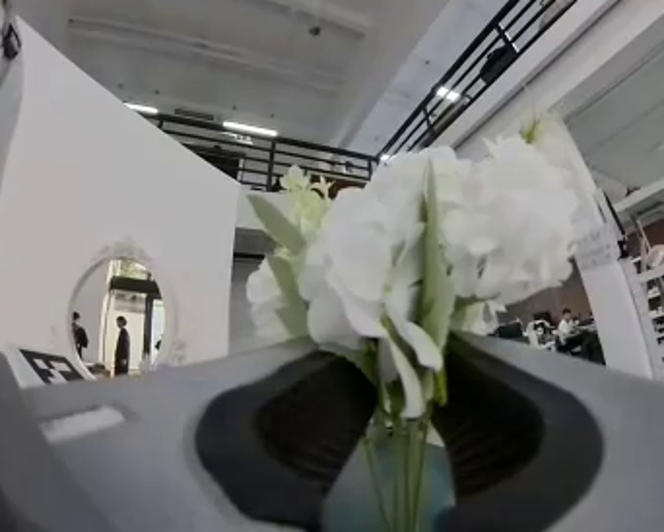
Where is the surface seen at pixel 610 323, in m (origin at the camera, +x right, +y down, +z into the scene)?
(1.451, 0.411, 1.192)

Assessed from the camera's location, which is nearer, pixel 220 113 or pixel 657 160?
pixel 657 160

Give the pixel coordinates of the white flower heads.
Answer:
(439, 220)

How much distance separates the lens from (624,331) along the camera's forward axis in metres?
1.12

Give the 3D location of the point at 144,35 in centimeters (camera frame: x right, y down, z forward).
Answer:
(-384.1, -398.7, 423.0)

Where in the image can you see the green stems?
(402, 494)

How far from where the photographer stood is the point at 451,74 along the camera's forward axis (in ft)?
8.20

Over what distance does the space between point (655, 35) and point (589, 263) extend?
1443 millimetres

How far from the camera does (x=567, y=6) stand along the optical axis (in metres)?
1.20

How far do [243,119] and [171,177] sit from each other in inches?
235.28

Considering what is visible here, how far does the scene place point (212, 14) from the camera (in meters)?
3.95

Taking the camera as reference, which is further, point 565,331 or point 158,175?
point 565,331

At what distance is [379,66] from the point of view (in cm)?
413.4

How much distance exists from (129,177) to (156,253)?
17.28 inches

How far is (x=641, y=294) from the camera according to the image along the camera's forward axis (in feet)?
3.53

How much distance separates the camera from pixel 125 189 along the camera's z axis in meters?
1.42

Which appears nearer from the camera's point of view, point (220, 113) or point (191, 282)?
point (191, 282)

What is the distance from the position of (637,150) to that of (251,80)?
684.3 cm

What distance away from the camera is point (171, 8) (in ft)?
12.38
